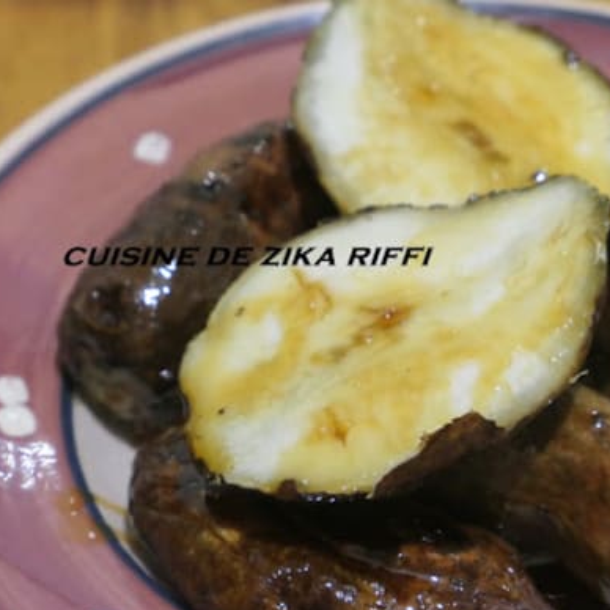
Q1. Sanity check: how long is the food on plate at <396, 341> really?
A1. Around 10.2 cm.

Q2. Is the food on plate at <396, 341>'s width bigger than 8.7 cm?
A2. No.

